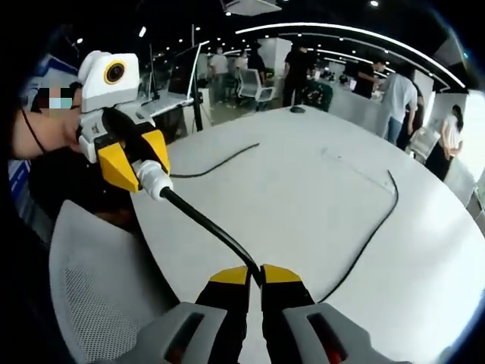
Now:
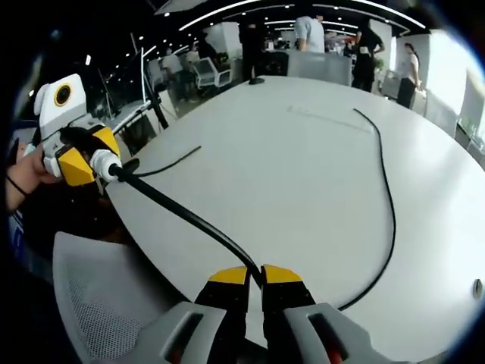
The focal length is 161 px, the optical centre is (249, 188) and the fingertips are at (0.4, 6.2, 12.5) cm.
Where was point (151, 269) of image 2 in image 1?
[154, 268]
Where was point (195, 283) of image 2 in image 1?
[194, 285]
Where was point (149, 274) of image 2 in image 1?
[150, 271]
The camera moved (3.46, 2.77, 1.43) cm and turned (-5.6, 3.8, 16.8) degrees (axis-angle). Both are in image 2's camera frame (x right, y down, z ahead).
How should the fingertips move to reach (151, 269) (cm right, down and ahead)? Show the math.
Match in image 1: (154, 268)
Lens distortion: too large to triangulate
Depth ≈ 24.2 cm
Right of the camera ≈ -19.1 cm
Down from the camera ≈ 15.9 cm
Offset = (right, down, depth) - fingertips = (-19.1, 15.9, 24.2) - (0.4, 6.2, 12.5) = (-19.5, 9.7, 11.7) cm
Is that point where the fingertips would close? no
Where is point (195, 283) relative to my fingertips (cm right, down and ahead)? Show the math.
Match in image 1: (194, 285)
Lens distortion: too large to triangulate
Depth ≈ 20.0 cm
Right of the camera ≈ -8.1 cm
Down from the camera ≈ 14.2 cm
Offset = (right, down, depth) - fingertips = (-8.1, 14.2, 20.0) - (0.4, 6.2, 12.5) = (-8.5, 8.0, 7.5) cm
Is that point where the fingertips would close? no
